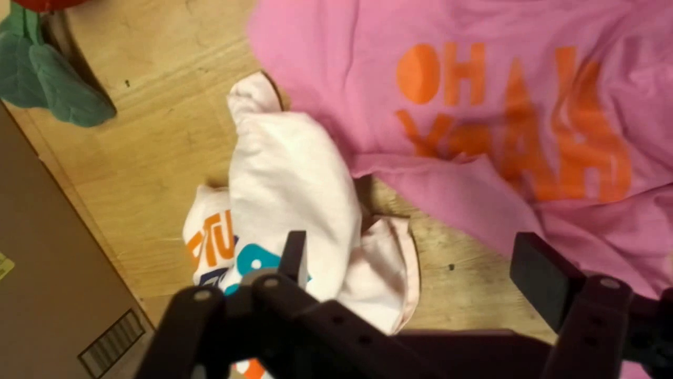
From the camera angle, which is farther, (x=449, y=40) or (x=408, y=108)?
(x=408, y=108)

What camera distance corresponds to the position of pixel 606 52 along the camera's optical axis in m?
0.232

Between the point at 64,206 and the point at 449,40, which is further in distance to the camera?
the point at 64,206

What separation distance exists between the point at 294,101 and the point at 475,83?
13.7 centimetres

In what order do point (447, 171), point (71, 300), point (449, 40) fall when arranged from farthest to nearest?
1. point (71, 300)
2. point (447, 171)
3. point (449, 40)

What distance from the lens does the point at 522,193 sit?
280 mm

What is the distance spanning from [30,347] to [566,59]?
0.519 metres

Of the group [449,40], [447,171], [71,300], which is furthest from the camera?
[71,300]

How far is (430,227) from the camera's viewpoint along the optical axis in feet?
1.063

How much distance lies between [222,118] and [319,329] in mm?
289

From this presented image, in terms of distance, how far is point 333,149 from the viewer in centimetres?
27.1

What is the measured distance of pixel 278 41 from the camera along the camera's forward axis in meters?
0.286

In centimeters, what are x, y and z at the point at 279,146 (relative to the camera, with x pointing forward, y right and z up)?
(28.4, -4.3, 3.4)

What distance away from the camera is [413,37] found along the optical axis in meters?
0.264

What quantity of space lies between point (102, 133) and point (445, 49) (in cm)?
34.0

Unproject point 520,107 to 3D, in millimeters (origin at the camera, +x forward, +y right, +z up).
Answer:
(259, 123, 57)

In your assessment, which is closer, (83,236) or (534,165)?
(534,165)

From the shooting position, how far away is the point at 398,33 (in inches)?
10.47

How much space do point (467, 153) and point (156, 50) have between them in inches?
10.71

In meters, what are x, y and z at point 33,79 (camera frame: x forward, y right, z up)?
(0.353, -0.278, 0.103)

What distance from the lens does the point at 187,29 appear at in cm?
31.5

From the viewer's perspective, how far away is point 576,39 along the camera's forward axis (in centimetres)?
23.4

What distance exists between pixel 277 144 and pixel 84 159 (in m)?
0.264
